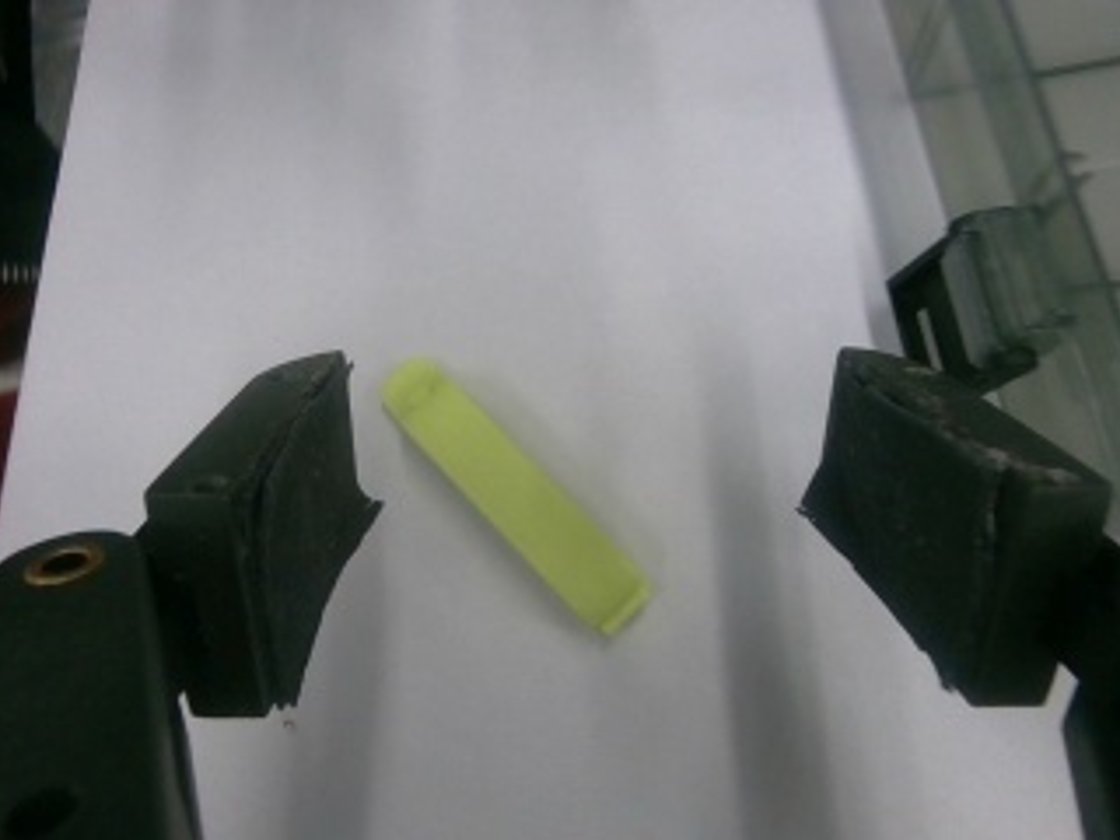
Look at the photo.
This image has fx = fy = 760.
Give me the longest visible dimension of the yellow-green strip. About 6.6 centimetres
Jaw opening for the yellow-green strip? About 1.2 centimetres
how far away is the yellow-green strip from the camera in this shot About 13.5 centimetres
